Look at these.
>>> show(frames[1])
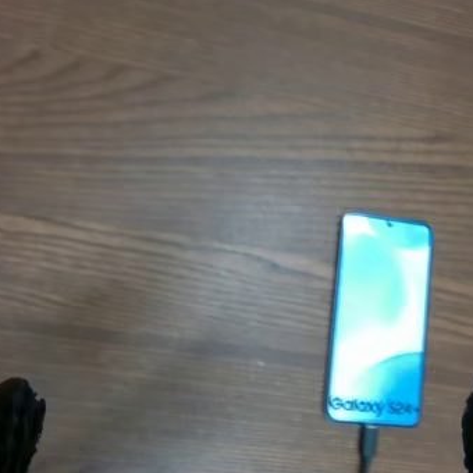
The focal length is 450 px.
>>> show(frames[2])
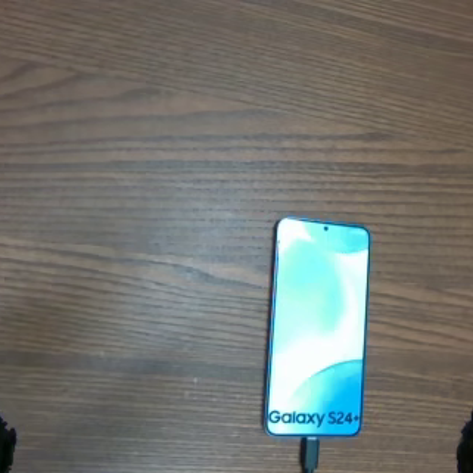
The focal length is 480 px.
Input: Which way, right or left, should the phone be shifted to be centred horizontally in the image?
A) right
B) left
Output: B)
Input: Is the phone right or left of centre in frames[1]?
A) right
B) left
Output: A)
